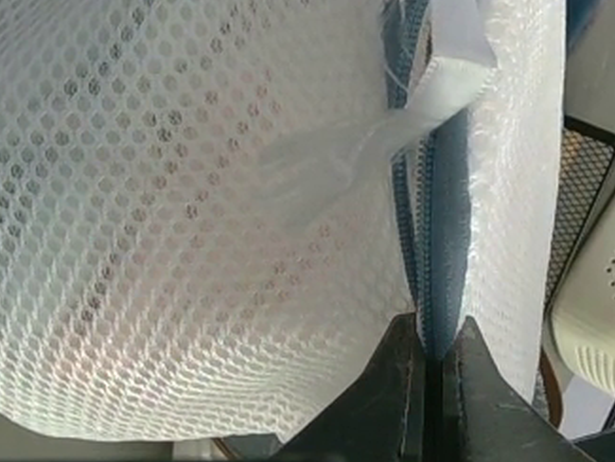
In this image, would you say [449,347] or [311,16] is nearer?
[449,347]

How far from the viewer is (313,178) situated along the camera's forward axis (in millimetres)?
150

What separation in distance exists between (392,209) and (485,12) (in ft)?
0.143

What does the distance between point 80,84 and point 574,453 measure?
4.75 inches

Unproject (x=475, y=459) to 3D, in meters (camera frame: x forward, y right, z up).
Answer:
(0.076, 0.018, -0.024)

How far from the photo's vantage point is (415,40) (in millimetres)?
133

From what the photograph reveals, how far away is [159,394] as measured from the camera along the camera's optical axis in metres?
0.170

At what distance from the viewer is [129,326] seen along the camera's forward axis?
16.2 cm

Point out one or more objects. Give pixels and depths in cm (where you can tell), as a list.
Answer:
- laundry bag (159, 142): 15.5 cm
- bra (139, 336): 16.2 cm
- blue-grey band (447, 161)

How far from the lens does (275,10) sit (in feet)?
0.495

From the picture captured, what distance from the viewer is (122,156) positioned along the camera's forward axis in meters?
0.156

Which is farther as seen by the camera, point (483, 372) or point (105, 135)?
point (105, 135)

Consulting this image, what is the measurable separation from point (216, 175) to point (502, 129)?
2.33 inches

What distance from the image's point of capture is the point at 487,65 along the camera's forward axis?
123 millimetres

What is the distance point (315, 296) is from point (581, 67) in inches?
17.92

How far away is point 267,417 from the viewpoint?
0.179 meters

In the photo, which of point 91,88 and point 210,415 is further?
point 210,415

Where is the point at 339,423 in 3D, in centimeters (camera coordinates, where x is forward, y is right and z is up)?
(9.0, 0.4, -2.3)
